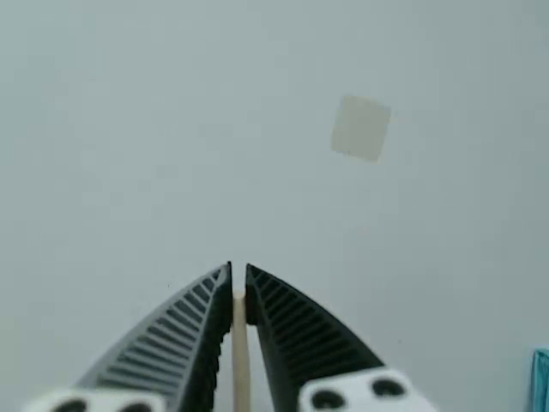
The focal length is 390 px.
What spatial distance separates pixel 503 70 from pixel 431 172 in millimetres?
121

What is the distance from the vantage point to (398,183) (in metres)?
0.385

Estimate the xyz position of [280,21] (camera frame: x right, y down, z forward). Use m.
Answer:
(0.007, -0.158, 0.329)

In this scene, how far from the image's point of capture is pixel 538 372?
0.437 meters

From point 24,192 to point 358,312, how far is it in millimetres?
326

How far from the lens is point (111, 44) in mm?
304

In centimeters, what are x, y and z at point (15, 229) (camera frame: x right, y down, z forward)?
(-20.6, 1.8, 31.1)

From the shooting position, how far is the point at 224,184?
1.141 ft

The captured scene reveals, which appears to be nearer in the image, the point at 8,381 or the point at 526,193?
the point at 8,381

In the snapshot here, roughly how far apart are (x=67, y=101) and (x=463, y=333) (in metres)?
0.455

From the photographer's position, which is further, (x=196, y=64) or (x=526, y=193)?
(x=526, y=193)

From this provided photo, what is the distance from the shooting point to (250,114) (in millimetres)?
340

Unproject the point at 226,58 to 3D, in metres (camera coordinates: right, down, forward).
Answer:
(-0.040, -0.125, 0.326)

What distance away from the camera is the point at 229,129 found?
339 mm

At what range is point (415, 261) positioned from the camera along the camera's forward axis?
40.7 centimetres

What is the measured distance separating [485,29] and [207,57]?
26.6cm

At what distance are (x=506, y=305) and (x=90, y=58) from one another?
0.484 metres

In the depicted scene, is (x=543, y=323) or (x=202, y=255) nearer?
(x=202, y=255)

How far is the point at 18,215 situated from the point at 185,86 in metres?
0.169

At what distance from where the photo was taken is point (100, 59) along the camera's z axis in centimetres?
30.4

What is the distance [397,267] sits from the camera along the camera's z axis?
1.326 ft
